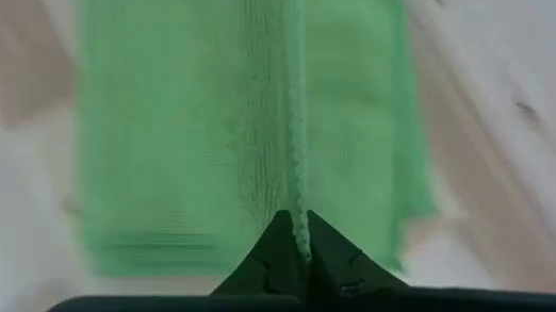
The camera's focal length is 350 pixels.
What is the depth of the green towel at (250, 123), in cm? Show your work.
Real size ~ 17.3 cm
Edges: (78, 123), (420, 123)
Size in pixels = 420 - 78 = 342 px
Distance from the camera = focal length * real size / size in pixels = 350 * 17.3 / 342 = 17.7 cm
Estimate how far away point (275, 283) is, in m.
0.062
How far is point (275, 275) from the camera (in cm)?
6.5
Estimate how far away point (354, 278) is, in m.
0.064
